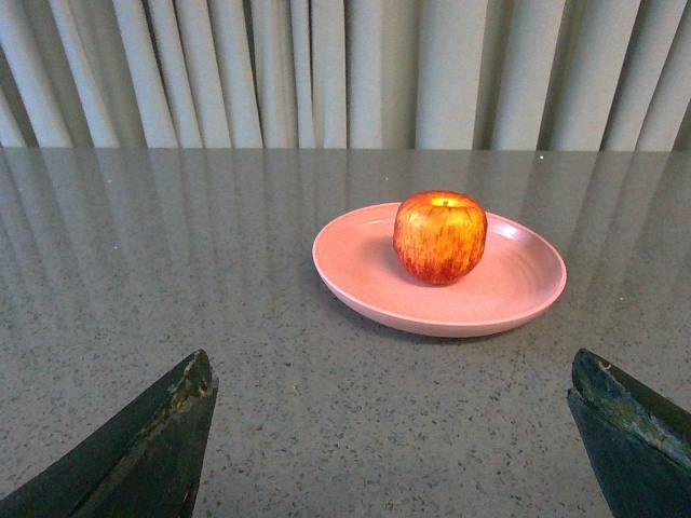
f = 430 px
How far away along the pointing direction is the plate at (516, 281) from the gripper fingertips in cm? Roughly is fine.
20 centimeters

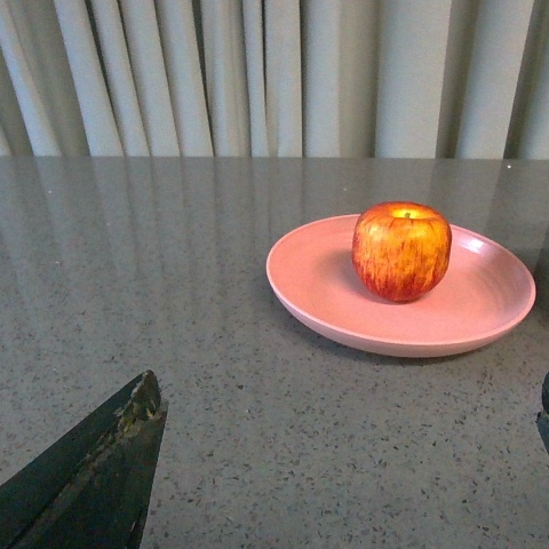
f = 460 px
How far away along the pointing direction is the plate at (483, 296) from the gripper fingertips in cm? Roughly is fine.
20 centimeters

